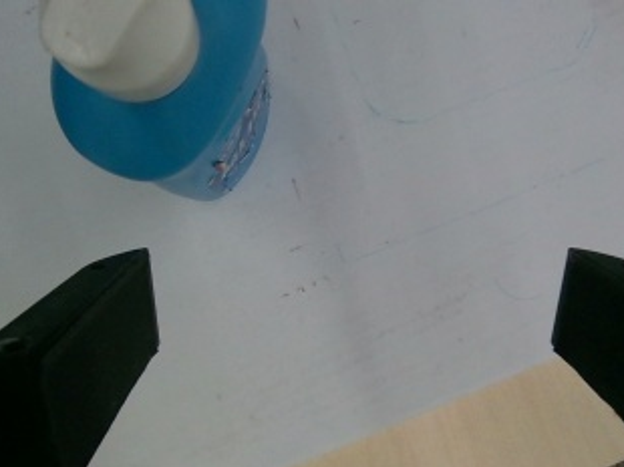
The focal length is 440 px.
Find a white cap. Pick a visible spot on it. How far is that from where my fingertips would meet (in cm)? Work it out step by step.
Where the fingertips would meet: at (349, 266), depth: about 11.2 cm
White cap: at (125, 43), depth: about 8.9 cm
Ahead = object depth - fingertip depth = 8.9 - 11.2 = -2.3 cm
Right of the fingertips: about -4.8 cm
Down from the fingertips: about -4.7 cm
Distance = sqrt(ahead^2 + right^2 + down^2) = sqrt((-2.3)^2 + (-4.8)^2 + (-4.7)^2) = 7.1 cm
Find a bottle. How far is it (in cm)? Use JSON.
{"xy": [160, 73], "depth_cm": 10.1}
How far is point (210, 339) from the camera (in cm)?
29.3
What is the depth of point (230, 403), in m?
0.298
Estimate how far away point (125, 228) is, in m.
0.282
